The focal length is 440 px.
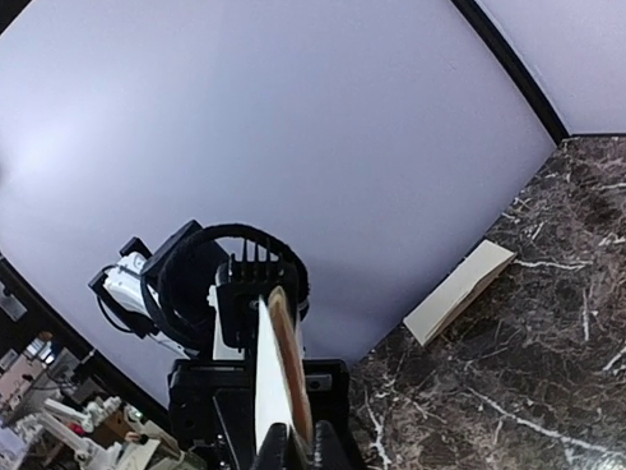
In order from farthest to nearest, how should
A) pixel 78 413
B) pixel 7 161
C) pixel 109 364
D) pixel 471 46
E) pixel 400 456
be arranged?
pixel 78 413 > pixel 471 46 > pixel 109 364 > pixel 7 161 > pixel 400 456

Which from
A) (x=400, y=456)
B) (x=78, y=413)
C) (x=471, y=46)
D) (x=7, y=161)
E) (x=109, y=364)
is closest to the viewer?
(x=400, y=456)

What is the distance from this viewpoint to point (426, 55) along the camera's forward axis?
78.1cm

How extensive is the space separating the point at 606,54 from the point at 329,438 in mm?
773

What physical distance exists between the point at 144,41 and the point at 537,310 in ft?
2.516

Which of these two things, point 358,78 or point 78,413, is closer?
point 358,78

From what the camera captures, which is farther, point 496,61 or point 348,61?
point 496,61

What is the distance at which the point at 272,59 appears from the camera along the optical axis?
72.8cm

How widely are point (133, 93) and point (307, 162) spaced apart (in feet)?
1.099

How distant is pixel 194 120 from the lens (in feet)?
2.362

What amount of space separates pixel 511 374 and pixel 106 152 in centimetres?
72.4

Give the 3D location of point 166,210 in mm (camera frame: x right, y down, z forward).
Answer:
(-256, -42, 735)

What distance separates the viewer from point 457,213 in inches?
33.08

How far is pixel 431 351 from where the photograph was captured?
0.667 meters

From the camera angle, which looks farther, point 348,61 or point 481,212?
point 481,212

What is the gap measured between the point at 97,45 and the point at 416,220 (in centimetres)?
67.7

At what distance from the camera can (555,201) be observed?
0.697 metres

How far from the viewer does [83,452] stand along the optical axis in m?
1.135

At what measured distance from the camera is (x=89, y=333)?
2.426 feet

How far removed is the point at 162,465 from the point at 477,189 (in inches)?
33.61

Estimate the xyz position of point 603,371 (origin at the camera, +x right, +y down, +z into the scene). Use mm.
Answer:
(324, 154, 399)

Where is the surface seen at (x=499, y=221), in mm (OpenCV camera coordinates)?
(361, -24, 797)

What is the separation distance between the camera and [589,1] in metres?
0.524
